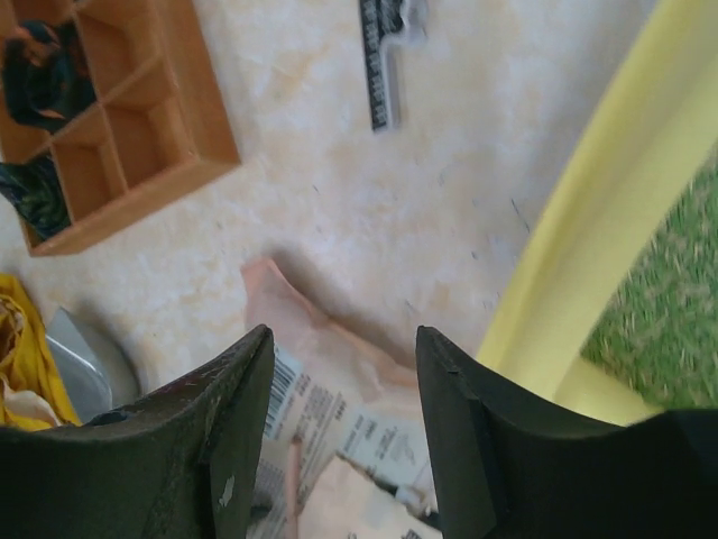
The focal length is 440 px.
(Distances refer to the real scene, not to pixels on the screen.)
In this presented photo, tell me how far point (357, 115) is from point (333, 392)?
20.0 centimetres

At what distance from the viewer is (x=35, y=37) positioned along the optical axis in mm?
379

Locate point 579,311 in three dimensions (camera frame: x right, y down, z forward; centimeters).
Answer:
(8.5, 1.5, 16.8)

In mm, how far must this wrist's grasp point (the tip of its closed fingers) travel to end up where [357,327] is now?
192

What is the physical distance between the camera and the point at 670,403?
0.803 ft

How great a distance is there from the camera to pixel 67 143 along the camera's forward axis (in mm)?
415

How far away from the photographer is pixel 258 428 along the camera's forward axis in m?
0.121

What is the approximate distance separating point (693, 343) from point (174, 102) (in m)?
0.427

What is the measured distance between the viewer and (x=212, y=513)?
8.0 cm

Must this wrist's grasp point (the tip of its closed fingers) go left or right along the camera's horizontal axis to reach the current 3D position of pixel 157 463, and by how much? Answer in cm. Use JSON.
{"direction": "left", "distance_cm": 2.2}

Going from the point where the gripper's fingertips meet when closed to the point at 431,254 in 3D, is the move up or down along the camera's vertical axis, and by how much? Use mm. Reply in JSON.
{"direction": "up", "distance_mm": 33}

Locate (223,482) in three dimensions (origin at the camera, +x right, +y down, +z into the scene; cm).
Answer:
(-2.7, 4.2, 8.7)

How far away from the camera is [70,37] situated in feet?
1.211

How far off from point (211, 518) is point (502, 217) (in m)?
0.250

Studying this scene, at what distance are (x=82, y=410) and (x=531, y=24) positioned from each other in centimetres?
52.8

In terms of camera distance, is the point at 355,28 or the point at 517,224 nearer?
the point at 517,224

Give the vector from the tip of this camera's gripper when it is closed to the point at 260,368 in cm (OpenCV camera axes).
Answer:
(-2.3, 0.6, -2.7)

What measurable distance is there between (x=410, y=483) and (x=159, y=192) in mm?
308

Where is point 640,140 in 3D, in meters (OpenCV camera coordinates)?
(0.094, -0.044, 0.146)

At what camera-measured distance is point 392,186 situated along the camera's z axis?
0.315 meters

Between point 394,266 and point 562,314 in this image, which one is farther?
point 394,266

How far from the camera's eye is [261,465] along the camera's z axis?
349mm

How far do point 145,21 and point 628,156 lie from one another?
421 millimetres

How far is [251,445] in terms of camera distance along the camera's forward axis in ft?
0.368

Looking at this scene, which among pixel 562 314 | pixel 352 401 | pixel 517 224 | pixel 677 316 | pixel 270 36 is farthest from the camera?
pixel 270 36

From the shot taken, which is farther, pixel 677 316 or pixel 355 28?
pixel 355 28

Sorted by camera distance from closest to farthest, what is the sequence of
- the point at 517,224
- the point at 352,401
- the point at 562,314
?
1. the point at 562,314
2. the point at 517,224
3. the point at 352,401
